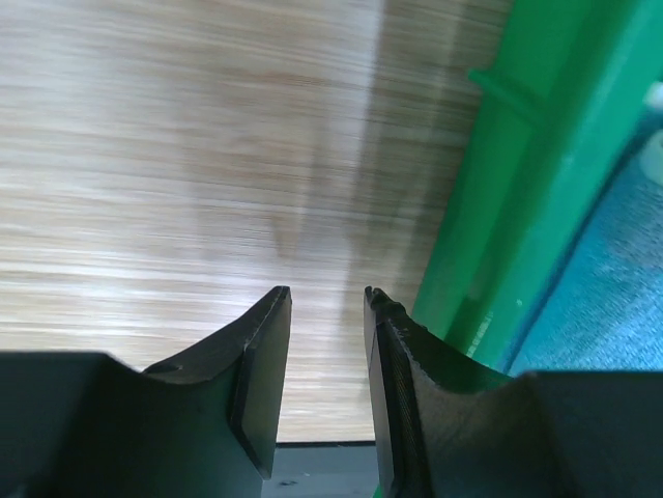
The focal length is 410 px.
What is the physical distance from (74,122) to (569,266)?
0.594 feet

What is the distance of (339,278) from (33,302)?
12.0cm

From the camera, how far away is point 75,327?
0.167 meters

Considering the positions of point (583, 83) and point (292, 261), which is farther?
point (292, 261)

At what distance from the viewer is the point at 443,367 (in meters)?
0.078

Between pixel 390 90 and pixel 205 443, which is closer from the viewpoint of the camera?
pixel 205 443

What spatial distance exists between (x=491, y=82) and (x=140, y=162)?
0.352ft

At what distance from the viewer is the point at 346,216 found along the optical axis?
148mm

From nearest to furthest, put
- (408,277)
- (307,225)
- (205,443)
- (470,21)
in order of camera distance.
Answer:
(205,443)
(470,21)
(307,225)
(408,277)

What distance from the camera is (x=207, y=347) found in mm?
89

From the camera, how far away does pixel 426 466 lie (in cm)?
6.5

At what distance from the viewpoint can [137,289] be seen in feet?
0.518

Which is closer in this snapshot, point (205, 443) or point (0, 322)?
point (205, 443)

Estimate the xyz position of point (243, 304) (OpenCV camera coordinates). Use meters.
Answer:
(-0.037, 0.023, 0.170)

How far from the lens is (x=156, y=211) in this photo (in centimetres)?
13.7

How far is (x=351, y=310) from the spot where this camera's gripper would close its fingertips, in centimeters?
3.4

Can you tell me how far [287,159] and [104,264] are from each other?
79 millimetres

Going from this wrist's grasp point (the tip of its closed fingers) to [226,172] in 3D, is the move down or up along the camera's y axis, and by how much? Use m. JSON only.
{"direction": "up", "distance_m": 0.043}

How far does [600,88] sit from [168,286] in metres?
0.150

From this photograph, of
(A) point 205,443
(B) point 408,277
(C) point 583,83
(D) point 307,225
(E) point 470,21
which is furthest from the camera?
(B) point 408,277

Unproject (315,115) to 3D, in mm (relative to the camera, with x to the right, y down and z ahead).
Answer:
(-5, -41, 124)

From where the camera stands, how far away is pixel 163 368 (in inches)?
2.92

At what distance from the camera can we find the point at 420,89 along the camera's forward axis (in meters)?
0.123

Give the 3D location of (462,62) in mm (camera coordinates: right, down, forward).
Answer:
(38, -55, 119)

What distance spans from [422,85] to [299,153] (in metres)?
0.043

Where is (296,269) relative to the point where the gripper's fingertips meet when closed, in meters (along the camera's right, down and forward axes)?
(-0.012, -0.010, 0.012)

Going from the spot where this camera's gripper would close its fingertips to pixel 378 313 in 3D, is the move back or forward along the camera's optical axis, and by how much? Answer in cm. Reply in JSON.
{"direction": "back", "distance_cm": 3.3}
